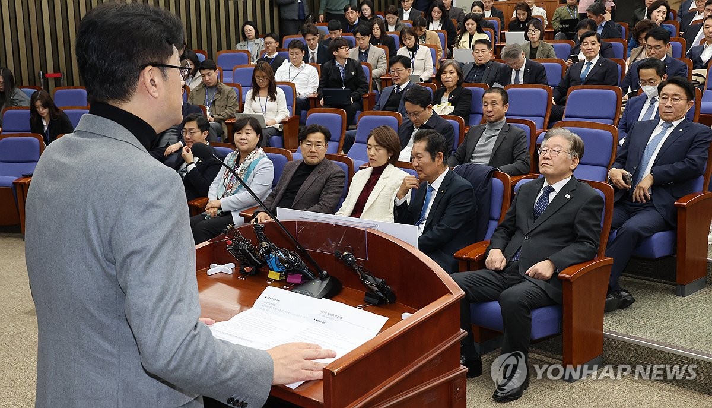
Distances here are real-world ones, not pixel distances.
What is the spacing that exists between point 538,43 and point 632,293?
12.7ft

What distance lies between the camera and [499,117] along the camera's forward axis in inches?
164

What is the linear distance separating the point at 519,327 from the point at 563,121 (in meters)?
1.67

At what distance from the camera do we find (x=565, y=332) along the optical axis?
262 cm

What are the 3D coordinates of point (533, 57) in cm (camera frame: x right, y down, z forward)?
(178, -147, 665)

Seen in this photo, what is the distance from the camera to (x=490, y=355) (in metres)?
2.96

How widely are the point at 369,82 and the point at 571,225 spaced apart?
4274 millimetres

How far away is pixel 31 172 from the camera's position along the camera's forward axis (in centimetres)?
508

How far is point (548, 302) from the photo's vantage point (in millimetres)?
2648

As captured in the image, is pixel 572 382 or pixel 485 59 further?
pixel 485 59

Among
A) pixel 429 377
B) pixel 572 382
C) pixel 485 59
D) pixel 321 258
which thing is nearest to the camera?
pixel 429 377

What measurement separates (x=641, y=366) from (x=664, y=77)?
2674 mm

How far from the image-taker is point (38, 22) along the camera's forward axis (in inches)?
293

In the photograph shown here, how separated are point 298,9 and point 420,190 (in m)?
6.82

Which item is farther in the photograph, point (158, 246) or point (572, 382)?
point (572, 382)

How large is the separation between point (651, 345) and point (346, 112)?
4.29 meters

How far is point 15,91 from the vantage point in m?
6.66

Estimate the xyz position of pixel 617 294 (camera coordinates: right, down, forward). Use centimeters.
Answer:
(124, 43, 314)

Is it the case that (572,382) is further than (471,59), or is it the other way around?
(471,59)

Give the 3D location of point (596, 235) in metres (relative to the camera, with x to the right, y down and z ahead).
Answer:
(0.98, 0.13, 2.71)

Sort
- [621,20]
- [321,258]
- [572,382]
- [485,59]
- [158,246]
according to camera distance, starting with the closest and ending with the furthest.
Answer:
[158,246]
[321,258]
[572,382]
[485,59]
[621,20]

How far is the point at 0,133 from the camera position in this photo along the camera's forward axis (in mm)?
6035

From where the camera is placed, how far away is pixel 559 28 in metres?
8.15
